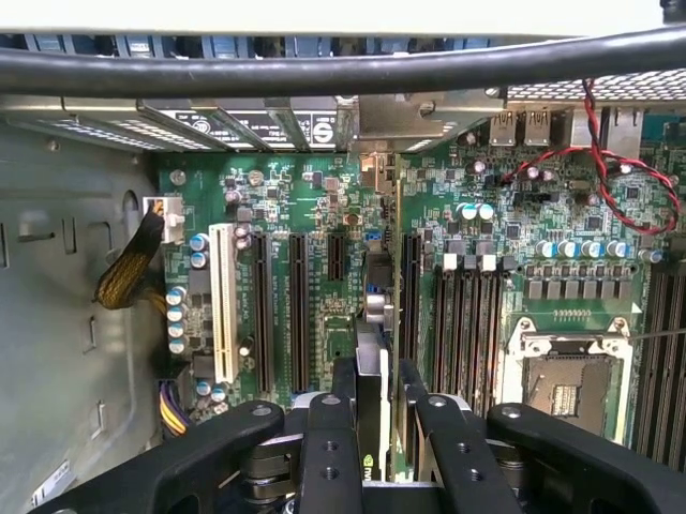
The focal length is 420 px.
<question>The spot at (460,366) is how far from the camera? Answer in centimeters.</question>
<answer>Estimated at 24 centimeters.</answer>
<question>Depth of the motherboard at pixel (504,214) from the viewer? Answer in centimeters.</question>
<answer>Somewhere near 23 centimeters.</answer>
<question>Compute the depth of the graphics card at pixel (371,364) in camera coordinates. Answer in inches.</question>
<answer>About 5 inches from the camera.</answer>
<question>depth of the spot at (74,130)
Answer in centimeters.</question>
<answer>Depth: 14 centimeters.</answer>
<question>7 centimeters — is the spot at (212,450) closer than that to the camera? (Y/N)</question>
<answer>N</answer>
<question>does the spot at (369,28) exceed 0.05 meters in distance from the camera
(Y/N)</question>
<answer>Y</answer>
